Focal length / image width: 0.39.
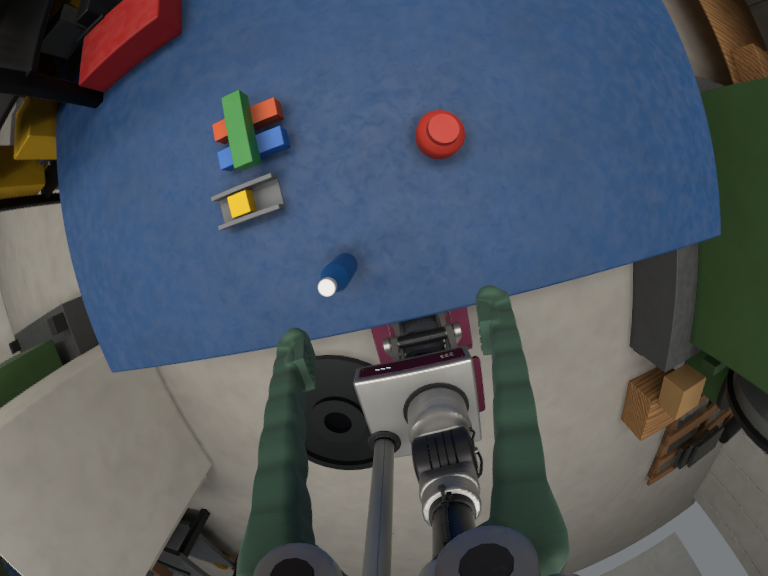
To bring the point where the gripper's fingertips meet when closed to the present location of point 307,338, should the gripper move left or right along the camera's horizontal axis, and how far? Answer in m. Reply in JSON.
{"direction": "left", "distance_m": 0.049}

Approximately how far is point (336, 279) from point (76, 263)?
1181mm

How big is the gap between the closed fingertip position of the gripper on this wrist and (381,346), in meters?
1.477

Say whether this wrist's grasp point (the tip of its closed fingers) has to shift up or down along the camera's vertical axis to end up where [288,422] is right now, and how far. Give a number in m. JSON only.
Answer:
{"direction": "down", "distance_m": 0.024}

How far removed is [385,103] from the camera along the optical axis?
0.631 meters

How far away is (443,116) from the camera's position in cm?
55.5

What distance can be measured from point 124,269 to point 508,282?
1.209m

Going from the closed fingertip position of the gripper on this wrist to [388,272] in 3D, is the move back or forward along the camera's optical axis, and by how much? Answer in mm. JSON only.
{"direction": "forward", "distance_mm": 567}

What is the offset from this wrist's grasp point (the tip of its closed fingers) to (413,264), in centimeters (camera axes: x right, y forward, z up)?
(6.7, 56.0, 7.9)

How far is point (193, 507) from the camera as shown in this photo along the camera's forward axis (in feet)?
8.500

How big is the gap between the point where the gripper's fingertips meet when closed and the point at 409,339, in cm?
81.1

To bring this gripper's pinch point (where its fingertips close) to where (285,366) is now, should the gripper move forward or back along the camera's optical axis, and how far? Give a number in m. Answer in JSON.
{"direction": "back", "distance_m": 0.038}

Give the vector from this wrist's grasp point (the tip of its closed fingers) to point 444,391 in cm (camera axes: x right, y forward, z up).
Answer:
(13.7, 50.2, -22.1)

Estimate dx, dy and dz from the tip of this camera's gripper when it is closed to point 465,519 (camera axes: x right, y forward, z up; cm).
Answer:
(10.6, 14.5, -29.3)

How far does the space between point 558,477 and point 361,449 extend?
6.413 feet

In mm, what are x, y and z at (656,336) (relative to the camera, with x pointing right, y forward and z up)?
(1859, 1453, -331)

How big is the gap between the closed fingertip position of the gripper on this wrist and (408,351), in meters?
0.876

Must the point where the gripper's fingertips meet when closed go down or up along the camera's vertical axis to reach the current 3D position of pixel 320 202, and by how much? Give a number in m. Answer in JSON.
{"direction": "up", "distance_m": 0.229}

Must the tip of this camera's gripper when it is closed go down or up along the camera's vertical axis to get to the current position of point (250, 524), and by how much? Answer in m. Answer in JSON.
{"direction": "down", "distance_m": 0.033}

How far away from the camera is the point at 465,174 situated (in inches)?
26.37
